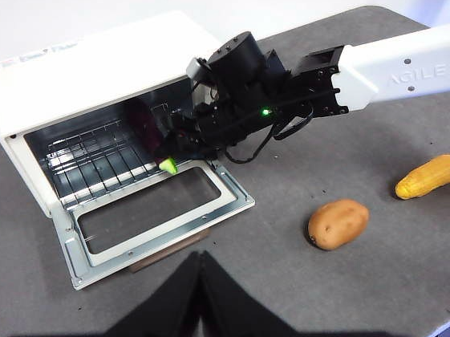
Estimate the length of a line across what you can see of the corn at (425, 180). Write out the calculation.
Actual span: about 4.1 cm
Endpoints: (419, 167), (430, 190)
Apparent span = sqrt((430 - 419)^2 + (190 - 167)^2) = 25 px
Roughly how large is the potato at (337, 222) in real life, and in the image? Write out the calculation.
Actual span: about 9.2 cm
Endpoints: (310, 236), (367, 208)
Apparent span = sqrt((367 - 310)^2 + (236 - 208)^2) = 64 px
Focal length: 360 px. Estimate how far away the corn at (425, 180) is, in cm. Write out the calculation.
Depth = focal length * actual span / apparent span = 360 * 4.1 / 25 = 59.0 cm
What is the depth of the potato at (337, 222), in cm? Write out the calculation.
Depth = focal length * actual span / apparent span = 360 * 9.2 / 64 = 51.7 cm
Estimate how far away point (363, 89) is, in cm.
40.3
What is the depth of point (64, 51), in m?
0.605
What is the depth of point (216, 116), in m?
0.506
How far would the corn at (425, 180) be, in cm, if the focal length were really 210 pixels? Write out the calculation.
Depth = focal length * actual span / apparent span = 210 * 4.1 / 25 = 34.4 cm
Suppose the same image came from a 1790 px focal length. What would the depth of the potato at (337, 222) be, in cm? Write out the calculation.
Depth = focal length * actual span / apparent span = 1790 * 9.2 / 64 = 257.3 cm
